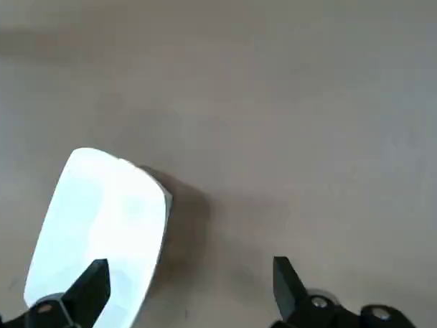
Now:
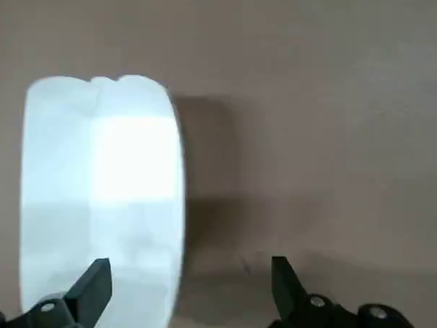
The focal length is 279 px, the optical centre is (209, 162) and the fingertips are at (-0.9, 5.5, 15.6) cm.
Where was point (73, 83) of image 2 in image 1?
[107, 157]
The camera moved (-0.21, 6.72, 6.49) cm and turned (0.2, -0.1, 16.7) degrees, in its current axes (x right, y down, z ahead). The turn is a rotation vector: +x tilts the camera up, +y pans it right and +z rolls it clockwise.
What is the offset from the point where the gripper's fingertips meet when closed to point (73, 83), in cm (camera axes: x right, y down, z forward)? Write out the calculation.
In image 1: (107, 157)
Lens distortion: small
Without the rotation = (107, 157) rotated by (-0.2, 0.1, -16.7) degrees = (111, 187)
Disparity in y = 187 − 83 = 104 px
Pixels from centre = 187 − 162 = 25 px
Depth = (focal length × move down − pixels from centre × move ahead) / disparity = (279 × 6.72 − 25 × 6.49) / 104 = (1874.88 − 162.25) / 104 = 1712.63 / 104 = 16.5 cm
Right of the camera = (x − centre x) × depth / focal length = (73 − 209) × 16.5 / 279 = -8.0 cm
Down from the camera = (y − centre y) × depth / focal length = (83 − 162) × 16.5 / 279 = -4.7 cm
Offset = (right, down, depth) − fingertips = (-8.0, -4.7, 16.5) − (-0.9, 5.5, 15.6) = (-7.1, -10.2, 0.9) cm
Between the fingers? no
